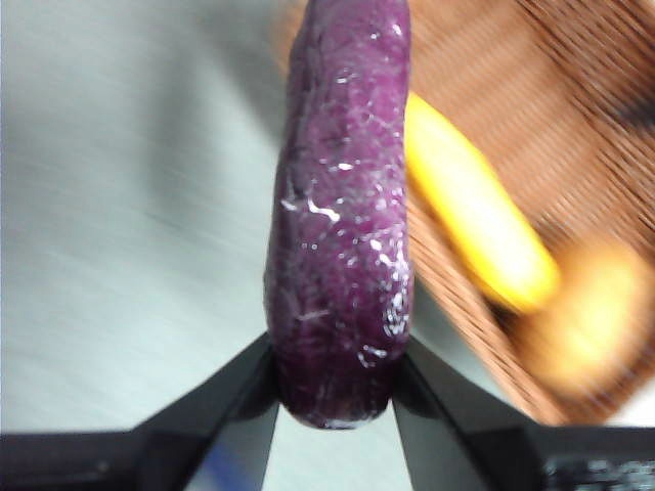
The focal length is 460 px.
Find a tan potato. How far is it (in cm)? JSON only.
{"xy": [580, 343], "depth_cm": 26.3}
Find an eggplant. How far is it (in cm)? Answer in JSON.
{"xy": [338, 276], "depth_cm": 9.5}
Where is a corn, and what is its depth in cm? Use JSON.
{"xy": [504, 255], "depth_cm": 26.4}
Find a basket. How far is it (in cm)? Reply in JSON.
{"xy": [535, 79], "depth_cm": 32.3}
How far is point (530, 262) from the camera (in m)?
0.268
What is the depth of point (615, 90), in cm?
31.8
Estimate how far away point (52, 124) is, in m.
0.237
